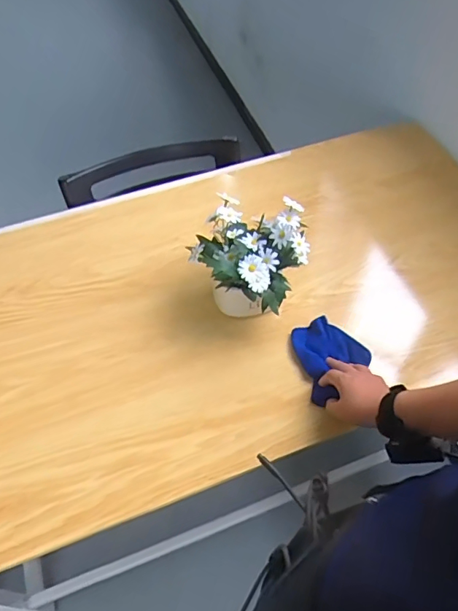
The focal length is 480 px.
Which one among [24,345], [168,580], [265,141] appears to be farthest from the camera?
[265,141]

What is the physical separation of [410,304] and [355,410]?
10.97 inches

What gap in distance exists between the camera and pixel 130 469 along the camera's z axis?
0.664 m

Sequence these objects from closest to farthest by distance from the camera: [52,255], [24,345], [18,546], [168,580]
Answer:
[18,546] → [24,345] → [52,255] → [168,580]

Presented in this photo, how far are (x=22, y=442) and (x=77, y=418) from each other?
80mm

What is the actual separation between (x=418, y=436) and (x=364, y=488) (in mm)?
691

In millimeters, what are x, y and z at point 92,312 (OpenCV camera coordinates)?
(-231, 11, 818)

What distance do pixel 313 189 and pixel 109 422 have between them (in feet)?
1.999

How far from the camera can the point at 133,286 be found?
2.792 feet

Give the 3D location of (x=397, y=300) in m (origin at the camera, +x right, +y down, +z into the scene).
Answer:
(0.289, -0.010, 0.813)

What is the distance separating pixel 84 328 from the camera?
0.802 metres

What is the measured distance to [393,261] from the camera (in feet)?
2.852

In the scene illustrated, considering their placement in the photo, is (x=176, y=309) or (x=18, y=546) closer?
(x=18, y=546)

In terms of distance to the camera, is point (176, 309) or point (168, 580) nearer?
point (176, 309)

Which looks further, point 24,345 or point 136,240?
point 136,240

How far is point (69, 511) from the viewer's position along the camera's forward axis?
0.636 meters

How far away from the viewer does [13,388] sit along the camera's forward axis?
2.415 ft

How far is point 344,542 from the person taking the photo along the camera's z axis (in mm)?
445

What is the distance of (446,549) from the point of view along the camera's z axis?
245 millimetres

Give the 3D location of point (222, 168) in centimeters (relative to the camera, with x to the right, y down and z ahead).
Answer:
(-1.5, -29.8, 103.4)

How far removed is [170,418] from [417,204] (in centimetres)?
62.1

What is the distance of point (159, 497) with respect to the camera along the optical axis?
2.103ft

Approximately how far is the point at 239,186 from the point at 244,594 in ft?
3.483
